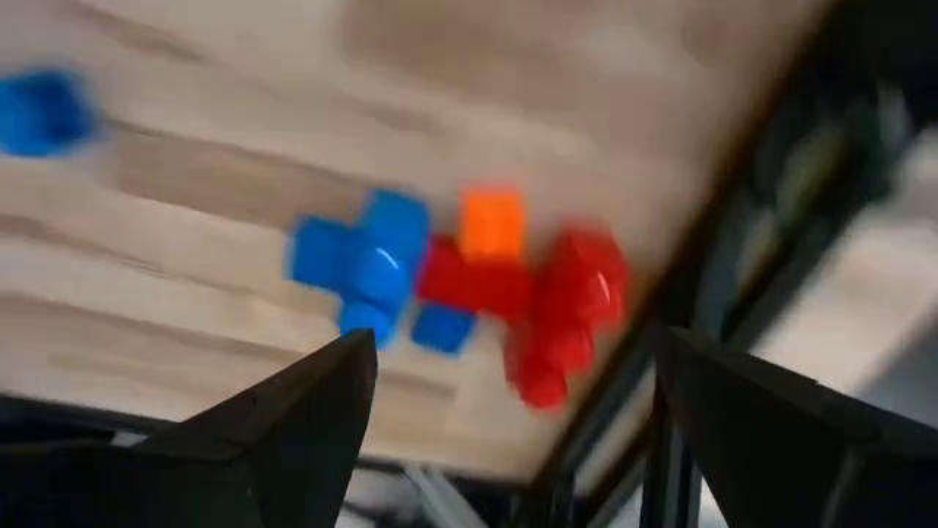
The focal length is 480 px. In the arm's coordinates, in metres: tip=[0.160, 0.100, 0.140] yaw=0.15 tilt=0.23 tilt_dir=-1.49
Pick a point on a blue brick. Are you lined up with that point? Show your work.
Blue brick: pixel (444, 324)
Going straight down, the gripper lands at: (504, 128)
Offset right in the image ≈ -0.031 m
Offset up in the image ≈ -0.108 m
Image right, in the arm's axes = (cos(yaw), sin(yaw)) = (cos(0.15), sin(0.15)) = (0.989, 0.149)
Image up, in the arm's axes = (-sin(yaw), cos(yaw)) = (-0.149, 0.989)
Move = offset right × image right + offset up × image up = -0.031 × (0.989, 0.149) + (-0.108) × (-0.149, 0.989) = (-0.015, -0.111) m
Target = tip + move = (0.160, 0.100) + (-0.015, -0.111) = (0.145, -0.011) m
Length of the move = √((-0.015)² + (-0.111)²) = 0.112 m
Lined up (within 0.02 m)? 0.112 ≥ 0.02, so no
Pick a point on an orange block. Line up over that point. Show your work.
Orange block: pixel (490, 239)
Going straight down, the gripper lands at: (504, 128)
Offset right in the image ≈ -0.006 m
Offset up in the image ≈ -0.053 m
Image right, in the arm's axes = (cos(yaw), sin(yaw)) = (cos(0.15), sin(0.15)) = (0.989, 0.149)
Image up, in the arm's axes = (-sin(yaw), cos(yaw)) = (-0.149, 0.989)
Move = offset right × image right + offset up × image up = -0.006 × (0.989, 0.149) + (-0.053) × (-0.149, 0.989) = (0.002, -0.053) m
Target = tip + move = (0.160, 0.100) + (0.002, -0.053) = (0.162, 0.047) m
Length of the move = √(0.002² + (-0.053)²) = 0.053 m
Already lined up (within 0.02 m)? 0.053 ≥ 0.02, so no
